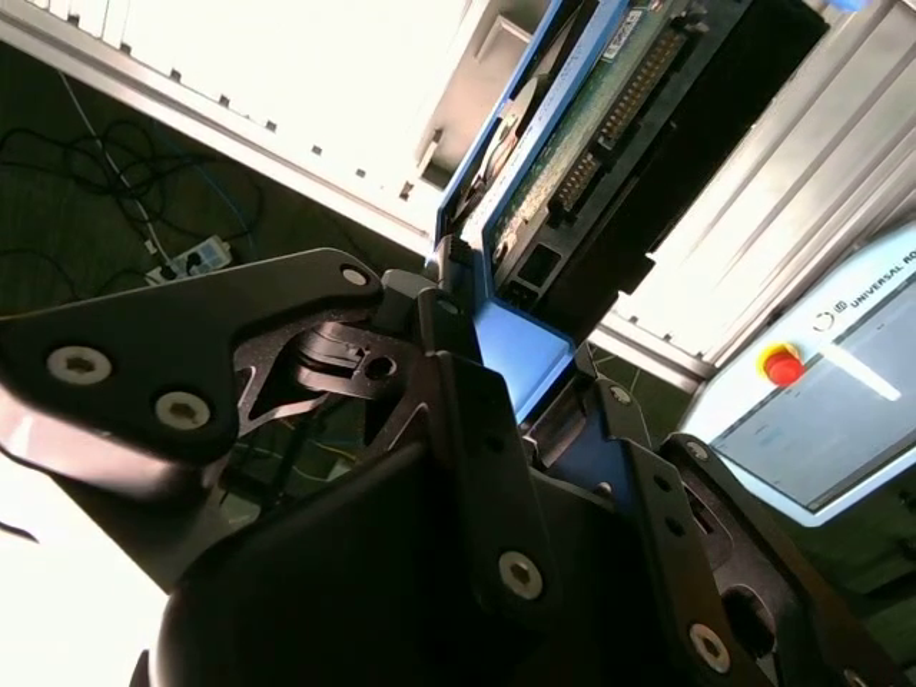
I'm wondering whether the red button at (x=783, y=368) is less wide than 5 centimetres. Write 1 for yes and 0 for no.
1

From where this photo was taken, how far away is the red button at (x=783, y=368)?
48.4 centimetres

